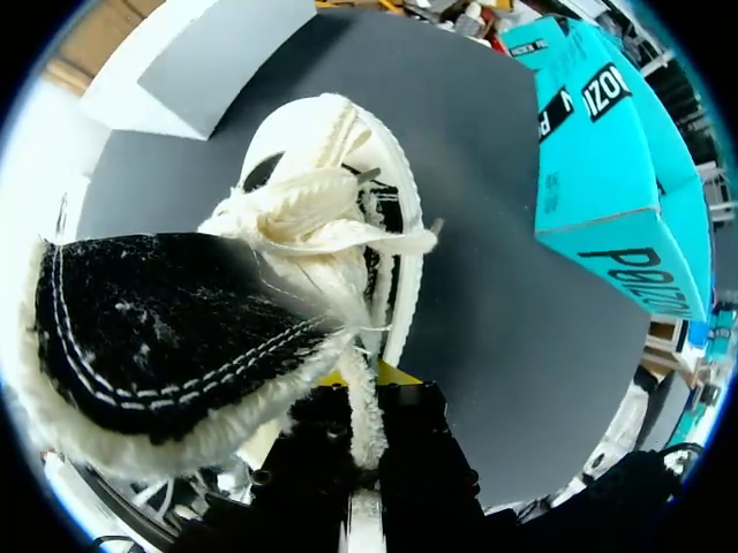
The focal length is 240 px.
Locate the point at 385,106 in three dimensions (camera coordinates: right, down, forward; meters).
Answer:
(0.018, -0.181, 0.220)

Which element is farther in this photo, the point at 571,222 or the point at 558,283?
the point at 558,283

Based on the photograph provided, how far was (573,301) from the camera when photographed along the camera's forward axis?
0.215 m

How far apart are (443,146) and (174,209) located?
0.321 meters

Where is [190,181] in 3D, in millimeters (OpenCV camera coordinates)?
(-217, -113, 224)

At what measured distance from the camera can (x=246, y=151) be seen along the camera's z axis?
0.223 m

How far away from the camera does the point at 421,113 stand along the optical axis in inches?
8.63

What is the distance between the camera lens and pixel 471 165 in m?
0.218

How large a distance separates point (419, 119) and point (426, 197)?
9.3cm

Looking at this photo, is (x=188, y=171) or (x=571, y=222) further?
(x=188, y=171)

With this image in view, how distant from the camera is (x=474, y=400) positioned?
0.218m

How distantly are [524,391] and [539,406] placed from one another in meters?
0.044

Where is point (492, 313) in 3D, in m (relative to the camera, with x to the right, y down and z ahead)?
(0.122, 0.040, 0.218)

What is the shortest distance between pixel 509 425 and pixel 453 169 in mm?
299

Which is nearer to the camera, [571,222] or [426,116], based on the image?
[571,222]

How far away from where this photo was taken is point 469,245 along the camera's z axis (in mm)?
218

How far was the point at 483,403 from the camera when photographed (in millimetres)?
218

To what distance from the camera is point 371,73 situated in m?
0.220

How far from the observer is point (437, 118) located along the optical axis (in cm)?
21.9

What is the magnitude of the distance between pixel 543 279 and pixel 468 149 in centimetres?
16.1

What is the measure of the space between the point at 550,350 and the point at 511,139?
0.815 ft
